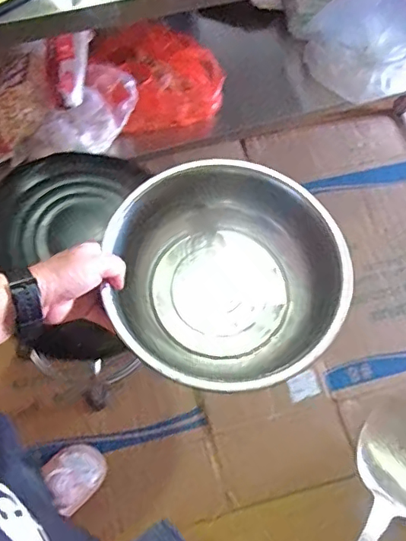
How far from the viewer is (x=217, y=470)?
50.52 inches

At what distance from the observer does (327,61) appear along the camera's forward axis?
135.3cm

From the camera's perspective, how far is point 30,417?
1254mm

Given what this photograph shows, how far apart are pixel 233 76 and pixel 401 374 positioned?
2.937ft

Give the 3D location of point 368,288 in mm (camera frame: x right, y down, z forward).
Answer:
(426, 39, 1459)

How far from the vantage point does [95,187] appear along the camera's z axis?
79.6 cm

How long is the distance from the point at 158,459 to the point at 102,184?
730 millimetres

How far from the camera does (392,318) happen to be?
4.779 feet

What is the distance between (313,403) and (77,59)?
37.39 inches

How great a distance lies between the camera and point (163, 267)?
1.869ft

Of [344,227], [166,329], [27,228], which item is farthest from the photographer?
[344,227]

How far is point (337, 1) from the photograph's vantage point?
1.254 metres

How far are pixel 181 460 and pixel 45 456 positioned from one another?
30.4cm

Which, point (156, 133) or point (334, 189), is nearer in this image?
point (156, 133)

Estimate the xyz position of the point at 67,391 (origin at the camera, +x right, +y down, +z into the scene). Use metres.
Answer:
(-0.319, 0.279, 1.269)

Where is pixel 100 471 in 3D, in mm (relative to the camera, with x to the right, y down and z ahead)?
(-227, 433, 1220)

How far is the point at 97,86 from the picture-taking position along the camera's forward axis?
1.157m

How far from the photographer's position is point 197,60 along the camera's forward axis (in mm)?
1233

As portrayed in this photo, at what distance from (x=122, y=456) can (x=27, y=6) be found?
3.186 ft

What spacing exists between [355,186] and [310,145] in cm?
18.5

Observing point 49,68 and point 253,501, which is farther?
point 253,501

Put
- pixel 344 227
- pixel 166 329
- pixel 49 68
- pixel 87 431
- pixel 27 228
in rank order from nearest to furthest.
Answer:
1. pixel 166 329
2. pixel 27 228
3. pixel 49 68
4. pixel 87 431
5. pixel 344 227
